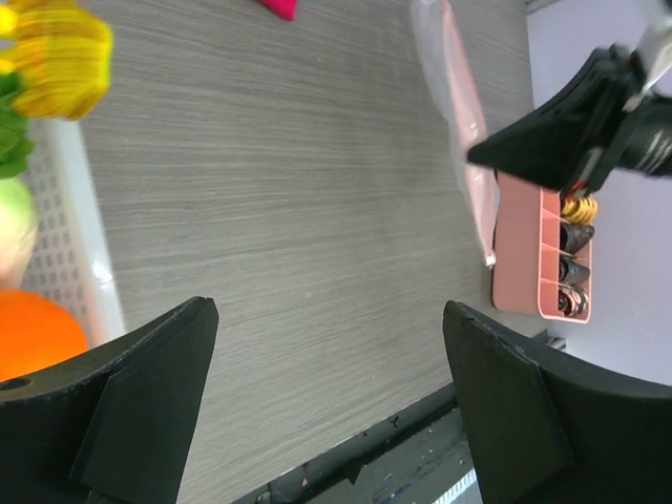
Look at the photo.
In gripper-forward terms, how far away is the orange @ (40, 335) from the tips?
1.4 centimeters or so.
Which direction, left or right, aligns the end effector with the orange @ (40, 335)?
The answer is left.
